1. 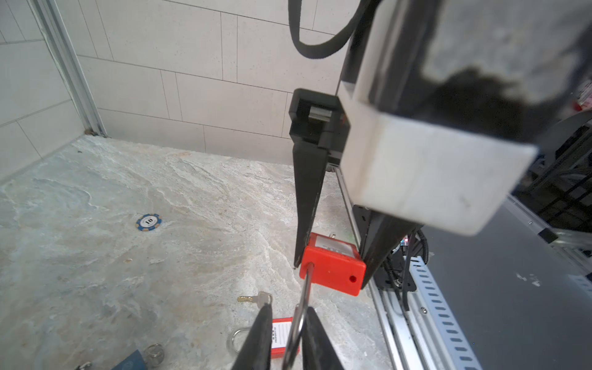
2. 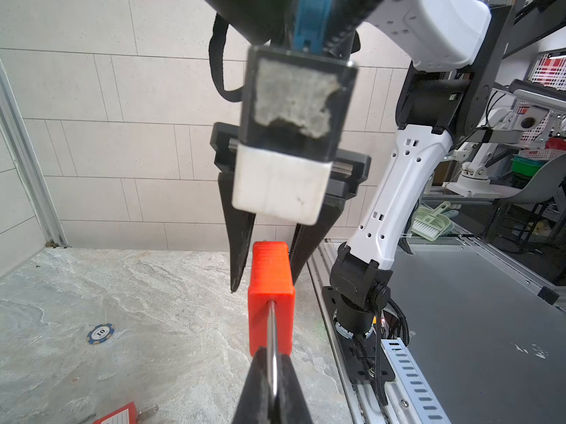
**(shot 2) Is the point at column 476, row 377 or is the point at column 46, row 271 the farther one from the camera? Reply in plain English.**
The point at column 46, row 271 is more distant.

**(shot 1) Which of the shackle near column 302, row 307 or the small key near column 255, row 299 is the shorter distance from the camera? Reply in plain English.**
That would be the shackle.

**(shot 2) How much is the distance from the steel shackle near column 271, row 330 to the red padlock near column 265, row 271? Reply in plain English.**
I get 29 mm.

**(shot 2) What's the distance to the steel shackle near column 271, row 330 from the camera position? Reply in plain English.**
Approximately 91 mm.

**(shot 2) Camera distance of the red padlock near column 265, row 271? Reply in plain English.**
Roughly 114 mm from the viewpoint.

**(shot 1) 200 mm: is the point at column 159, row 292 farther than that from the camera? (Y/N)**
Y

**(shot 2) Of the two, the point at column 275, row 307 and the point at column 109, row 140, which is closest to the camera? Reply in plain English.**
Going with the point at column 275, row 307.

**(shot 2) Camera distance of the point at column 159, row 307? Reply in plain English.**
I'd say 459 mm.

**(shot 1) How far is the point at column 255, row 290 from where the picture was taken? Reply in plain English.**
Somewhere near 329 mm.

